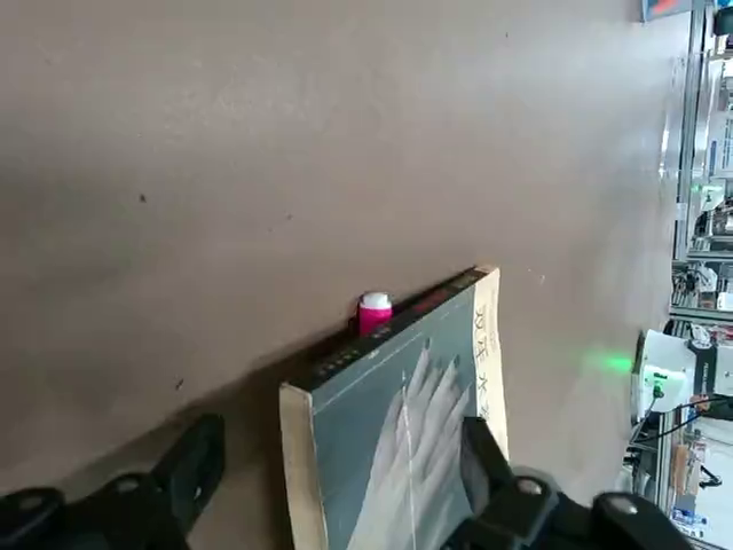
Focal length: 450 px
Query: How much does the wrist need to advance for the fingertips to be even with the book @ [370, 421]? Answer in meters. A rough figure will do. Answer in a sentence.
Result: Along the tool axis, the book @ [370, 421] sits beyond the tool tip by 0.02 m.
